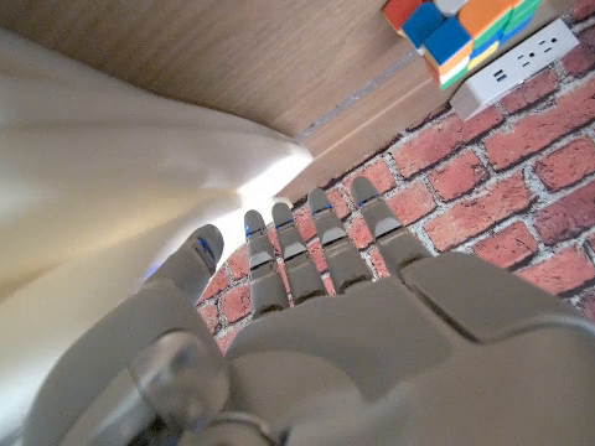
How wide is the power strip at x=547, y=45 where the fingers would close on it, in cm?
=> About 4.4 centimetres
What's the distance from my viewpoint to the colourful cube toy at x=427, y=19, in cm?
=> About 15.8 centimetres
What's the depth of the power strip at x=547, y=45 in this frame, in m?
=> About 0.386 metres
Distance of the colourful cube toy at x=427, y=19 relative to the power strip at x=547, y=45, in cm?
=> About 39.6 centimetres
